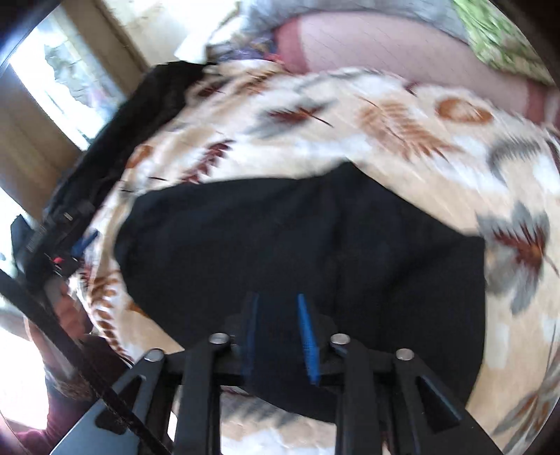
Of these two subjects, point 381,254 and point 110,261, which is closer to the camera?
point 381,254

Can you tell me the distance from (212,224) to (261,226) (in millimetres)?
61

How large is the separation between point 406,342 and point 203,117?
47.7 centimetres

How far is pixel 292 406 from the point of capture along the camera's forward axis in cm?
12.7

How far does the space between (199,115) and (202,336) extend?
0.489 metres

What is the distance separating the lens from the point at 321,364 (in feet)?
0.222

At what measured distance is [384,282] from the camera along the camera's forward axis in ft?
0.519

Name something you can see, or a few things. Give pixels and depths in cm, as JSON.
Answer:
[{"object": "black pants", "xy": [315, 245], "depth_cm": 19.2}, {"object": "leaf-patterned blanket", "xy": [385, 116], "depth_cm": 25.7}]

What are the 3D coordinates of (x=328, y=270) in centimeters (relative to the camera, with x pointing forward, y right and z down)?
(17.7, 4.3, 2.5)

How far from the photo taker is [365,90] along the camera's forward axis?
0.307m

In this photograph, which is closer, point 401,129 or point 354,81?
point 401,129

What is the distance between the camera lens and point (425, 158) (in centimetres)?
20.2

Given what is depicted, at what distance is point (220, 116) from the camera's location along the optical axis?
0.379 m

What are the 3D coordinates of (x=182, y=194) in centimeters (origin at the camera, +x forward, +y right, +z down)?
(26.5, -12.6, -6.3)

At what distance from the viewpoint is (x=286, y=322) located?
0.163 meters

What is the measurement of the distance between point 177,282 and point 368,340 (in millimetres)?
191

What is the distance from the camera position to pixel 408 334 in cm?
13.3

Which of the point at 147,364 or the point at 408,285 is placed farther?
the point at 408,285
